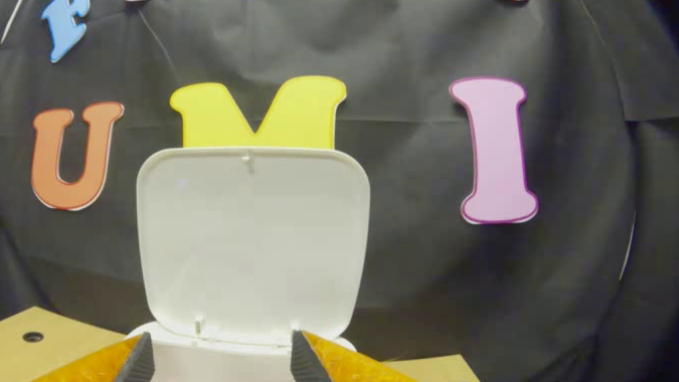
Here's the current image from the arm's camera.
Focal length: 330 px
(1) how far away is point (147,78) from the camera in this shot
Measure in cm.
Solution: Approx. 57.2cm.
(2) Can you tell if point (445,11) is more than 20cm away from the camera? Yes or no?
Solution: Yes.
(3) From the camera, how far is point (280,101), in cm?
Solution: Approx. 57.1cm.
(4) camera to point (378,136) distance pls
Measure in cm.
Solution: Approx. 57.1cm.
